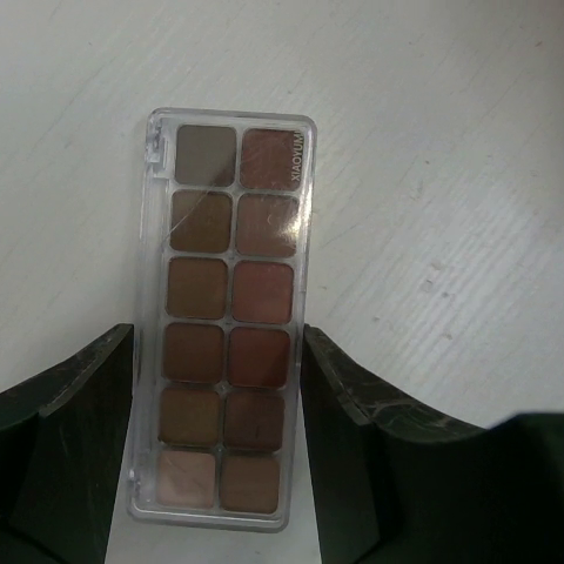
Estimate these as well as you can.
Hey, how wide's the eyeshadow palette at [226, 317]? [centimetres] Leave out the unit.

5

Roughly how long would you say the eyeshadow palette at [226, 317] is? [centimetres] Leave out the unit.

13

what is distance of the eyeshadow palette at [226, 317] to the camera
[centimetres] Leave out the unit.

14

